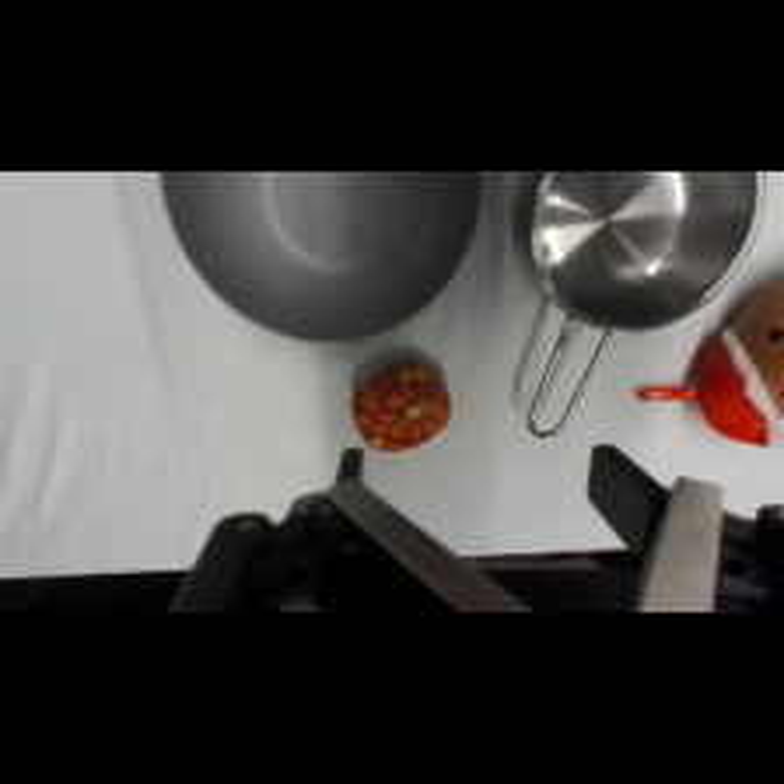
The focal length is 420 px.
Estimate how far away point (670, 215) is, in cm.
28.6
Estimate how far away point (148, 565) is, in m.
0.397
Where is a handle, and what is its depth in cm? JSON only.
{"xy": [565, 372], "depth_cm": 33.3}
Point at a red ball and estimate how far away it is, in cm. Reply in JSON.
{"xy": [400, 404], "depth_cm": 29.2}
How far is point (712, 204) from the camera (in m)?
0.268
